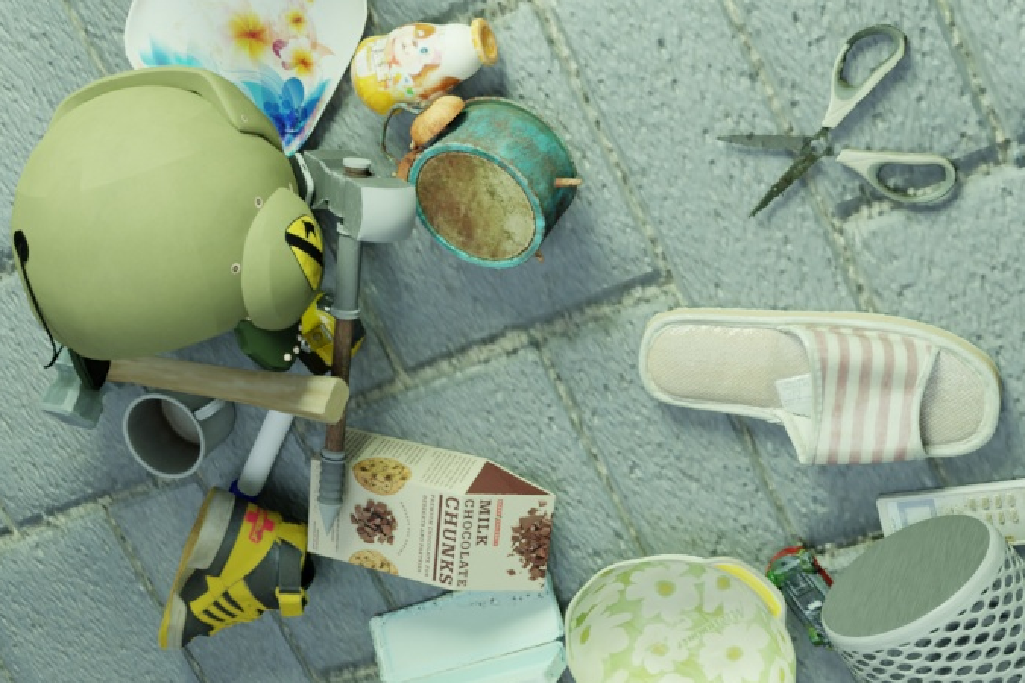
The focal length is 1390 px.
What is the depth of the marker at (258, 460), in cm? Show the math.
Edge pixels: (284, 412), (243, 496)
True size across the view: about 8.6 cm
Size in the image = sqrt((284 - 243)^2 + (496 - 412)^2) = 93 px
Distance from the camera = focal length * true size / size in the image = 1390 * 8.6 / 93 = 128.5 cm
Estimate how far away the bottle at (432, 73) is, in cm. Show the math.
Edge pixels: (353, 86), (495, 38)
True size across the view: about 11.4 cm
Size in the image = sqrt((495 - 353)^2 + (86 - 38)^2) = 150 px
Distance from the camera = focal length * true size / size in the image = 1390 * 11.4 / 150 = 105.6 cm
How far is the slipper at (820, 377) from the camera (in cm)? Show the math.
Edge pixels: (641, 382), (1001, 393)
True size across the view: about 27.0 cm
Size in the image = sqrt((1001 - 641)^2 + (393 - 382)^2) = 360 px
Distance from the camera = focal length * true size / size in the image = 1390 * 27.0 / 360 = 104.2 cm
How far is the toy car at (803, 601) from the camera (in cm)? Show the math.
Edge pixels: (771, 558), (829, 645)
True size across the view: about 8.4 cm
Size in the image = sqrt((829 - 771)^2 + (645 - 558)^2) = 105 px
Distance from the camera = focal length * true size / size in the image = 1390 * 8.4 / 105 = 111.2 cm
